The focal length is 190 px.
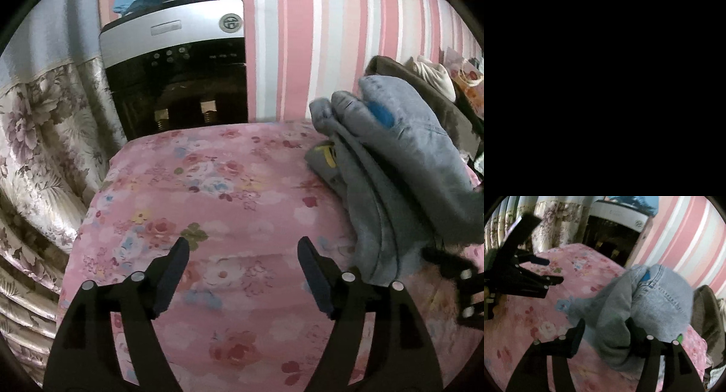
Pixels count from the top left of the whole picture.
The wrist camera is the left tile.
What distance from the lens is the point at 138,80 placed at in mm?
337

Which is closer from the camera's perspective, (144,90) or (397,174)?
(397,174)

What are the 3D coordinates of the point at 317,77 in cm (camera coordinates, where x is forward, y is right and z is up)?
(64.8, 33.0, 50.6)

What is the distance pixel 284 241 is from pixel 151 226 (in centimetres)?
13.9

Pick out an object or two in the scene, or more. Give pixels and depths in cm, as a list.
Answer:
- bare pink floral cover (211,187): 22.1 cm
- striped wall (317,54): 56.8 cm

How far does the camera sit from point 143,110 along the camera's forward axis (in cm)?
41.3

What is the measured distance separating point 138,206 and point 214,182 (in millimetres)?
101

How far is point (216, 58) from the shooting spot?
339 mm

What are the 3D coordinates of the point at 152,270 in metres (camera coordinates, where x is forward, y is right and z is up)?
(0.075, -0.042, -0.037)

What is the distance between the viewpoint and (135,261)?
15.4 centimetres

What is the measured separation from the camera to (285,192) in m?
0.211

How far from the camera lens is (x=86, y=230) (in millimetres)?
180

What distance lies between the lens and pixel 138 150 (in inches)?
11.57

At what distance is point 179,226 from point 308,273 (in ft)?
0.454

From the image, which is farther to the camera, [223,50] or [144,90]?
[144,90]

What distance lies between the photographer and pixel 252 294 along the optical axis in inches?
5.32

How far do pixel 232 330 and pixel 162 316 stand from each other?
5.9 cm
